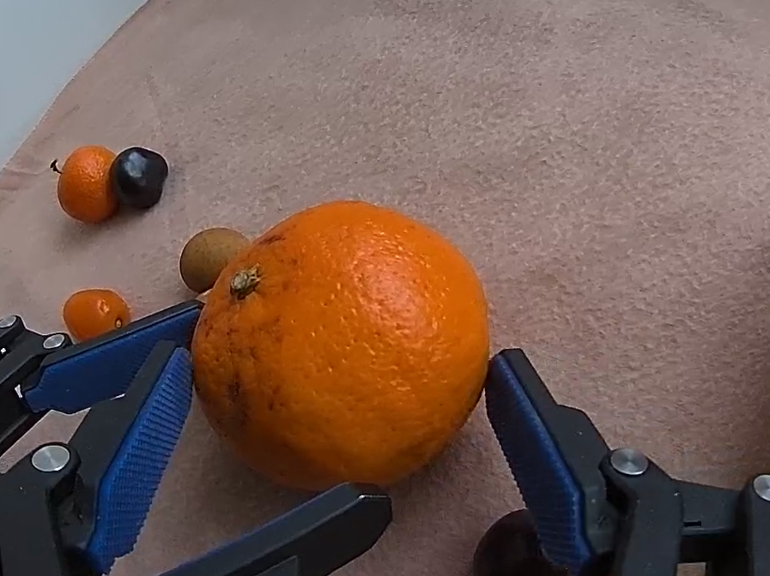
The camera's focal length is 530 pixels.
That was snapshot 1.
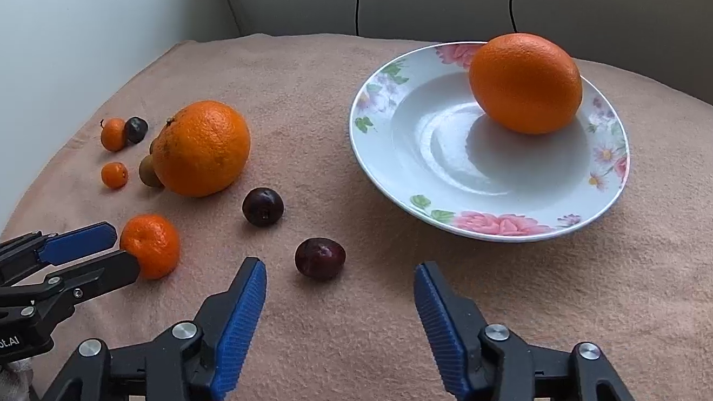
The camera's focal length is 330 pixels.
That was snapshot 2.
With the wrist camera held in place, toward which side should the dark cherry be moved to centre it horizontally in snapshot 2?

right

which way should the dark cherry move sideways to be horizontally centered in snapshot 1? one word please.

left

